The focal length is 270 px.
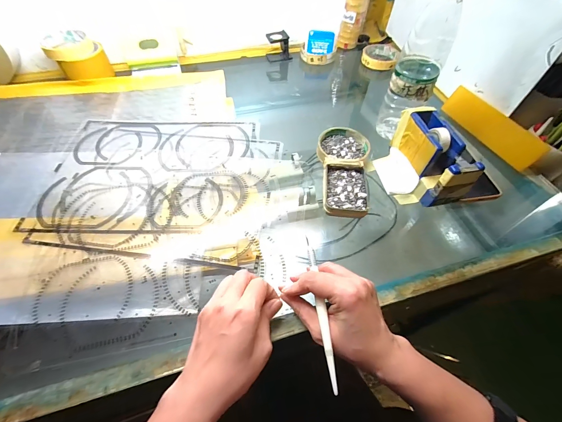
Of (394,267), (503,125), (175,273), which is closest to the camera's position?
(175,273)

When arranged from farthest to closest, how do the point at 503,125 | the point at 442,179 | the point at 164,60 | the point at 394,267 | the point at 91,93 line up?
the point at 394,267 > the point at 164,60 > the point at 91,93 > the point at 503,125 > the point at 442,179

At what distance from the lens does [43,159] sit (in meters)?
0.42

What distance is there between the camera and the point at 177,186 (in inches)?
15.42

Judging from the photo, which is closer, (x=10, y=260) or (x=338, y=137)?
(x=10, y=260)

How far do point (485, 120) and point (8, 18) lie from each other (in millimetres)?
913

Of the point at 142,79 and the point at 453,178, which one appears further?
the point at 142,79

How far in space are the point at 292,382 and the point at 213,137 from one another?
1.319 feet

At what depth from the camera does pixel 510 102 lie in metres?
0.46

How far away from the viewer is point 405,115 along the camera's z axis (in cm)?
41.0

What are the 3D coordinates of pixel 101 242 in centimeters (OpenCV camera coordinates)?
(-22.2, 3.9, 33.8)

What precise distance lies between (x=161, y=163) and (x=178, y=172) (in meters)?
0.04

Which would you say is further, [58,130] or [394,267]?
[394,267]

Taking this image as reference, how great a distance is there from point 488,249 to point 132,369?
63.0 centimetres

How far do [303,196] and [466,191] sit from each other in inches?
8.76

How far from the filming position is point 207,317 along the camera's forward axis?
25.1cm

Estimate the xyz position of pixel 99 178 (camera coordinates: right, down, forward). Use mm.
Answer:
(-268, -49, 402)

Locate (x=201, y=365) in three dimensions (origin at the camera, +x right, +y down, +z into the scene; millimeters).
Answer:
(-67, 130, 230)

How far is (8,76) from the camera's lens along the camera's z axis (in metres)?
0.54

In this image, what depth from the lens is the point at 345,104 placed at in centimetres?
89.7

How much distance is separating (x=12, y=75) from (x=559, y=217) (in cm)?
100.8

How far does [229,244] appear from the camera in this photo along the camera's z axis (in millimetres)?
339

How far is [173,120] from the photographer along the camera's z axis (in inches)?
19.26
